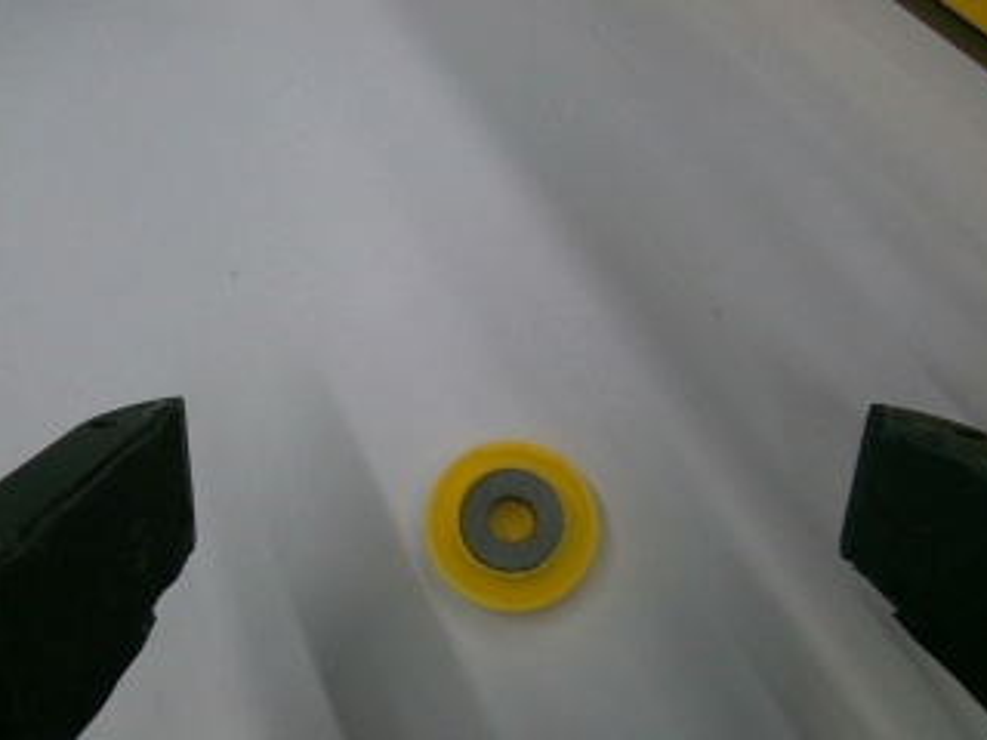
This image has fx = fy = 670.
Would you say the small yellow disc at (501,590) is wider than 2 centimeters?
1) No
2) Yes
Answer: 2) Yes
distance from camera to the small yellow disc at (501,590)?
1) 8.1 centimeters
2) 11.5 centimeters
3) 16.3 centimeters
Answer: 2) 11.5 centimeters
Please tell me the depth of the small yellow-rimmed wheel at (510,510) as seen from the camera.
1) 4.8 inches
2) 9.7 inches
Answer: 1) 4.8 inches
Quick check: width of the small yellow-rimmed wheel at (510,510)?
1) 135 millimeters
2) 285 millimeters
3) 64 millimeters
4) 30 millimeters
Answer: 4) 30 millimeters
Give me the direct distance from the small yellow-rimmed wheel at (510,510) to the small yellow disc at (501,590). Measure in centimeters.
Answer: 1.4 centimeters.
